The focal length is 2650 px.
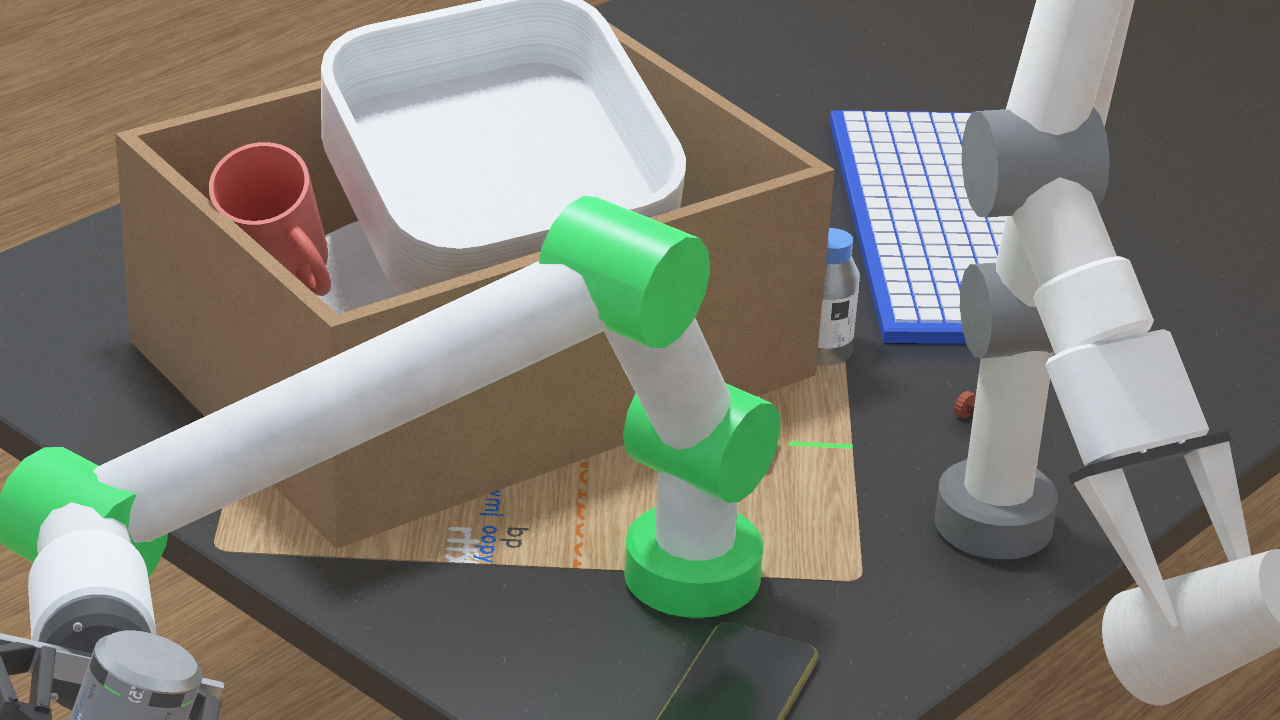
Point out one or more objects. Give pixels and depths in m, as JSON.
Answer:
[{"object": "mug", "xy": [267, 195], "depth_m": 1.827}, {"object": "bin", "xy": [488, 132], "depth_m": 1.892}]

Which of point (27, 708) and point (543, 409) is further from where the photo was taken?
point (543, 409)

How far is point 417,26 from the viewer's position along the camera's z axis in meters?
1.873

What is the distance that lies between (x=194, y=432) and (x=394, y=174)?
15.73 inches

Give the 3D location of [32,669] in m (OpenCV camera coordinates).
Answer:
(-0.311, 0.159, 1.358)

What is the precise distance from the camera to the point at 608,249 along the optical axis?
1477 mm

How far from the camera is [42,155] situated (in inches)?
139.75

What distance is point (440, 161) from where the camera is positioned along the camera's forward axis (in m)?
1.868

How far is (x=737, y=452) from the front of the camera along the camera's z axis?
5.324ft

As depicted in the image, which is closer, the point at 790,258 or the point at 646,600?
the point at 646,600

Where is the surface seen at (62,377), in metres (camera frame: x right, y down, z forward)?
(-0.411, 0.012, 1.888)

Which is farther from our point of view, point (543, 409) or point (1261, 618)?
point (543, 409)

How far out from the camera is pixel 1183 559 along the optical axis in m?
2.885

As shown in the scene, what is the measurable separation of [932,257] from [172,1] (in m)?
2.180

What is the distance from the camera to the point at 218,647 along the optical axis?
2.685 m

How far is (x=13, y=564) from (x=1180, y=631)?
1664 millimetres

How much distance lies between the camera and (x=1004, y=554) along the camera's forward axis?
68.63 inches

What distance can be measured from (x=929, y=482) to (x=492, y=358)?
17.52 inches
